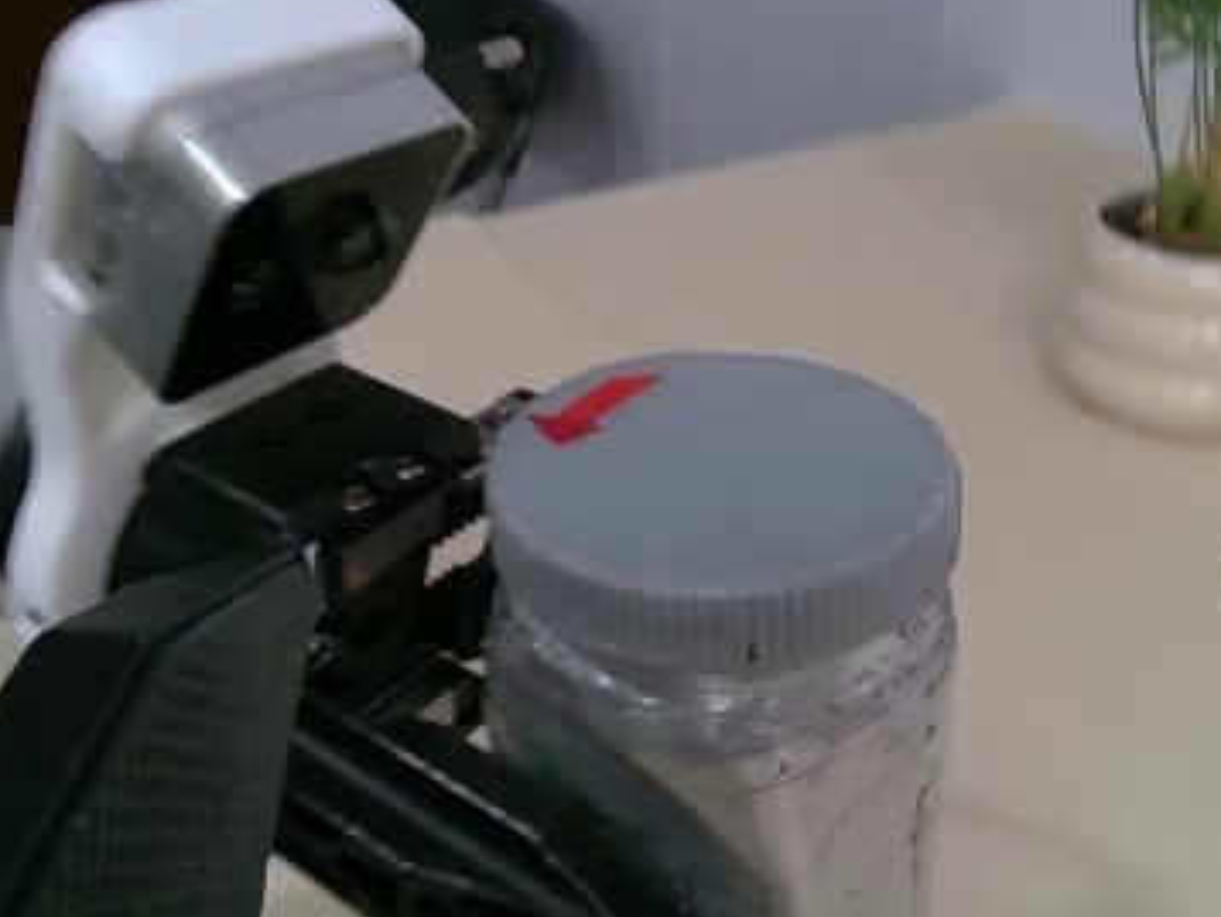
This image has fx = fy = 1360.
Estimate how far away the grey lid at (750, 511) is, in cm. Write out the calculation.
Physical span ≈ 4.7 cm
Endpoints: (490, 511), (959, 511)
Span in pixels = 959 - 490 = 469 px
Distance from the camera = focal length * physical span / span in pixels = 1360 * 4.7 / 469 = 13.6 cm
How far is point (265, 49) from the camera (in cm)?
15.0
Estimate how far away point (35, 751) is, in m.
0.068
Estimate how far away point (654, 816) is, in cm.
13.5
